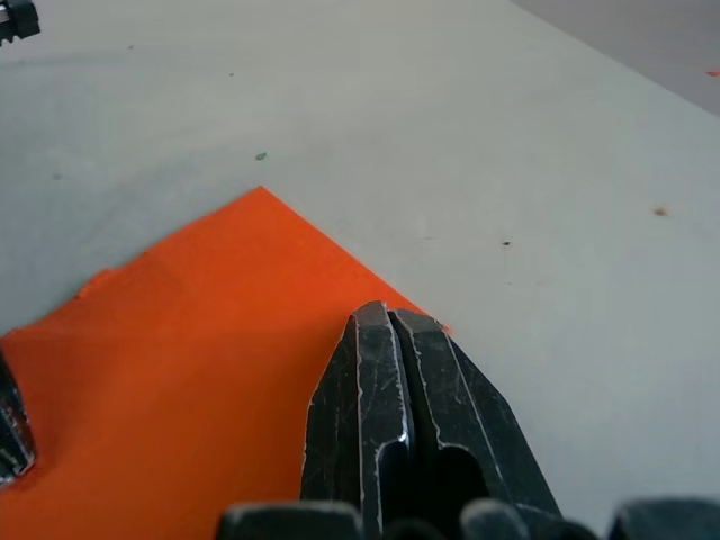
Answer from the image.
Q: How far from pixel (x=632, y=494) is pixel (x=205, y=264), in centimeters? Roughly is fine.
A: Roughly 11 centimeters.
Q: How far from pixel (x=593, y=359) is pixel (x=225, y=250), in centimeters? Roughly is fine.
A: Roughly 9 centimeters.
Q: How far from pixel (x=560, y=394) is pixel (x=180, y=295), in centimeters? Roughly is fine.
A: Roughly 9 centimeters.
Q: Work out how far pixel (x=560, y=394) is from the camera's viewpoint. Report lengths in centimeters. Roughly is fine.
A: Roughly 9 centimeters.
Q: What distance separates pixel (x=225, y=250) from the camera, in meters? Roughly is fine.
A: Roughly 0.12 meters.
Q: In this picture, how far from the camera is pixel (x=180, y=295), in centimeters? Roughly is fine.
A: Roughly 11 centimeters.
